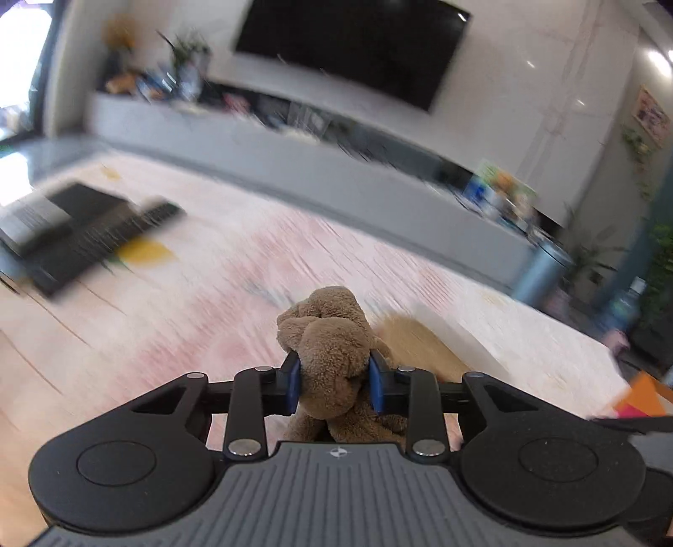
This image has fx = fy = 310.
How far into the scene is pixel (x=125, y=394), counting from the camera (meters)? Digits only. 0.18
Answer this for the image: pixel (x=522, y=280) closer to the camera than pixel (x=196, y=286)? no
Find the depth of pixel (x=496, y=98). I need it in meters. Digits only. 1.42
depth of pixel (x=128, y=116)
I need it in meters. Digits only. 1.49
